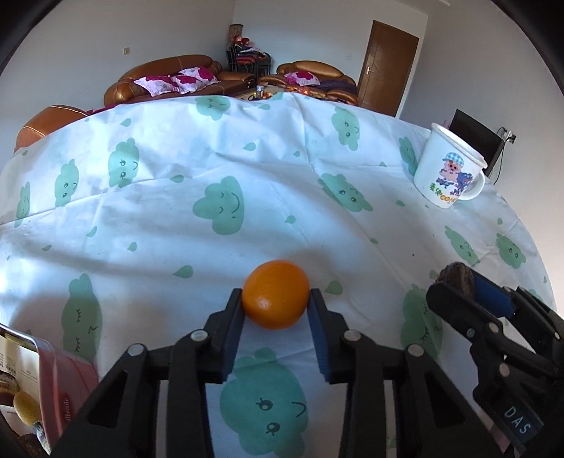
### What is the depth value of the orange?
That's 10.6 cm.

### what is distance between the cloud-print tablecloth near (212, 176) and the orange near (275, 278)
I'd say 14.0 cm.

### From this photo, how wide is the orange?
I'd estimate 3.5 cm.

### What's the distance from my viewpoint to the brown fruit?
Somewhere near 9.3 cm.

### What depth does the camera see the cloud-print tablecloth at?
Somewhere near 20.0 cm.

